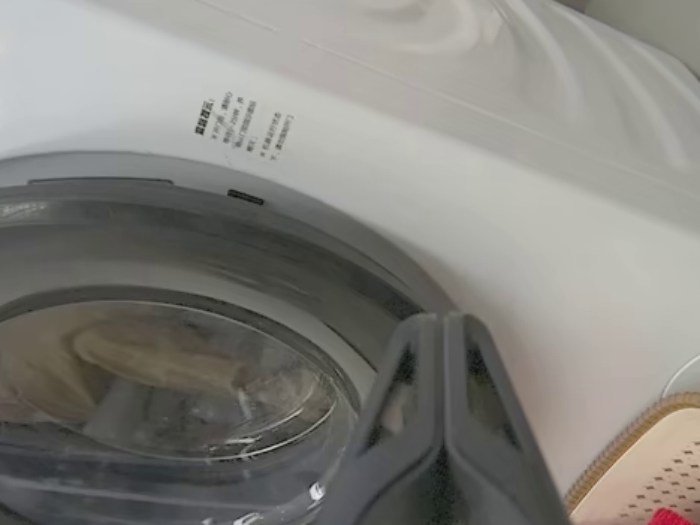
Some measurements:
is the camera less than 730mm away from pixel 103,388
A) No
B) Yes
B)
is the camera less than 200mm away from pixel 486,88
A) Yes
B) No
B)
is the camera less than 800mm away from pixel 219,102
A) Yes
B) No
A)
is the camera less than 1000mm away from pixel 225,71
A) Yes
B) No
A)
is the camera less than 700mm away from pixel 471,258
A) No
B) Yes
B)
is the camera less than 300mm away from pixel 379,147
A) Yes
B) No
B)
